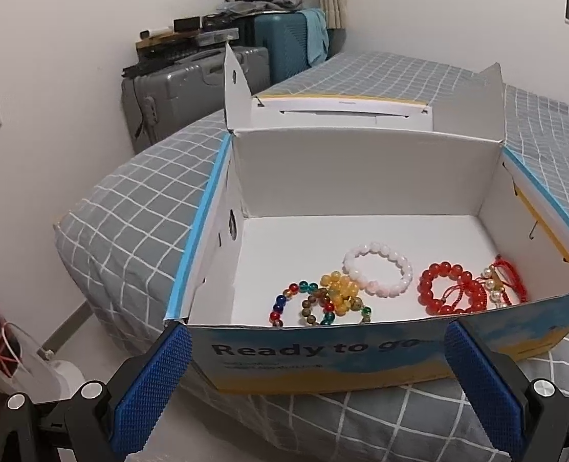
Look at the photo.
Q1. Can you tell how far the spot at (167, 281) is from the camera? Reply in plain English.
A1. The spot at (167, 281) has a depth from the camera of 33.5 cm.

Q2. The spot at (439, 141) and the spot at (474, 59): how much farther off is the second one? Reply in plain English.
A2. The depth offset of the spot at (474, 59) relative to the spot at (439, 141) is 66.7 cm.

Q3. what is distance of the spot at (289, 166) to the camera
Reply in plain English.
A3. The z-distance from the camera to the spot at (289, 166) is 35.2 cm.

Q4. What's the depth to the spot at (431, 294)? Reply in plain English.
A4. By my estimate, the spot at (431, 294) is 28.5 cm from the camera.

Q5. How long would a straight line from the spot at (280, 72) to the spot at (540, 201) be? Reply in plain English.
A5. The distance from the spot at (280, 72) to the spot at (540, 201) is 98.7 cm.

